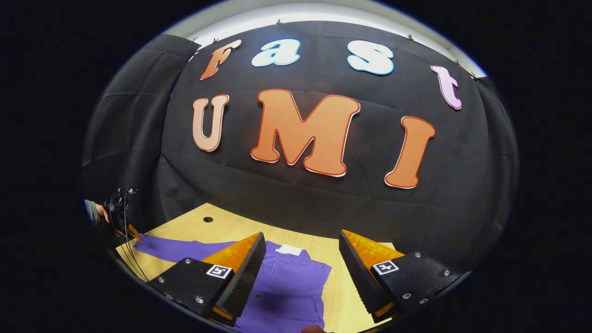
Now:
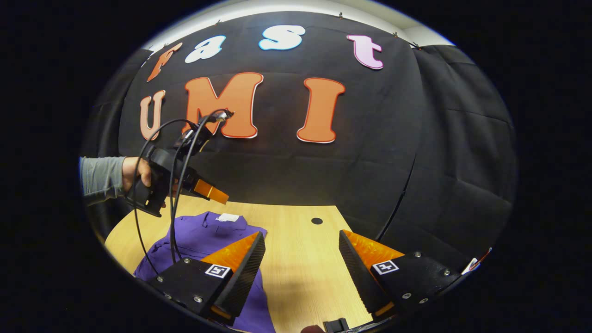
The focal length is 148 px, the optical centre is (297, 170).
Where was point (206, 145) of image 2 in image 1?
[280, 174]
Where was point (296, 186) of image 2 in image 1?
[366, 226]
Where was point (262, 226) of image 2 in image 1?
[325, 262]
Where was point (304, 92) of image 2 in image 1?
[399, 132]
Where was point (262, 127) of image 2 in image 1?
[351, 166]
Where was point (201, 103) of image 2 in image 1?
[281, 124]
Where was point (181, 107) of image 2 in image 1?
[252, 122]
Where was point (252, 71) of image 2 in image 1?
[346, 96]
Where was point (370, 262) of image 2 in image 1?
on the gripper
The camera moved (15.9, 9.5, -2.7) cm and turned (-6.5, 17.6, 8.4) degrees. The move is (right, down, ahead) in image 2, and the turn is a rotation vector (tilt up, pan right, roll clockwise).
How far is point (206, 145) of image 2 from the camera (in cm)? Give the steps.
Match in image 1: (280, 174)
Lens distortion: too large to triangulate
Estimated depth ≈ 53.8 cm
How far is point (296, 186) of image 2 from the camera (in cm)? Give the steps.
Match in image 1: (366, 226)
Lens distortion: too large to triangulate
Estimated depth ≈ 69.2 cm
